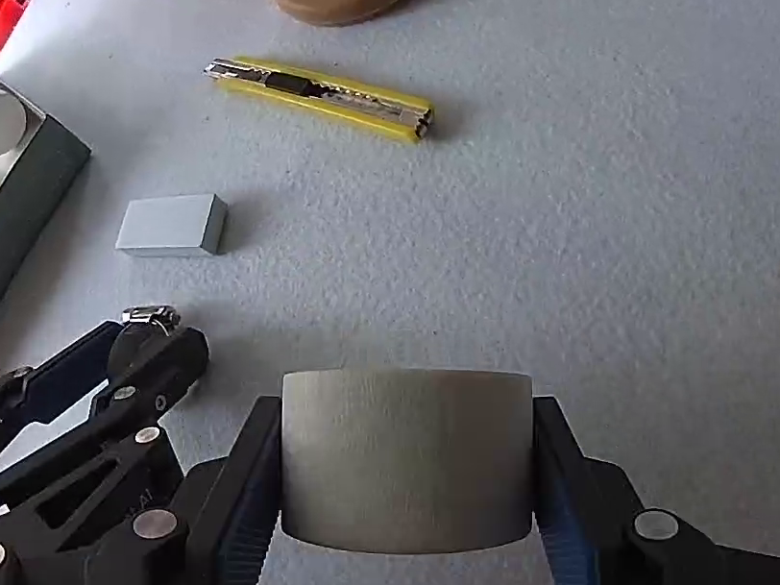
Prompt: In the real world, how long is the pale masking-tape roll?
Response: Roughly 43 mm.

